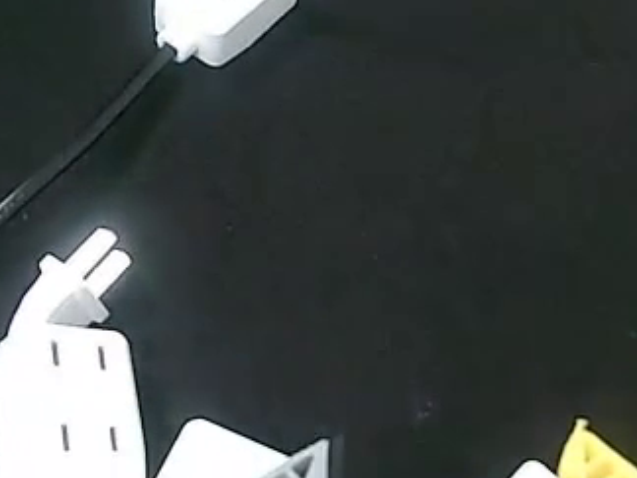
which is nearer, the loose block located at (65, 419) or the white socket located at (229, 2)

Pretty sure it's the loose block.

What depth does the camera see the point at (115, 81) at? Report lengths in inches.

Roughly 11.8in.

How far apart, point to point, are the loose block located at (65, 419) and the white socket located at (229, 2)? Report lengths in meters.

I'd say 0.155m.

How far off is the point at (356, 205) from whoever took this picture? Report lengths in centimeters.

Somewhere near 28.6cm.

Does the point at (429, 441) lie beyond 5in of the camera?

Yes

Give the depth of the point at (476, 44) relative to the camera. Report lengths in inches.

The camera is 13.3in from the point at (476, 44).

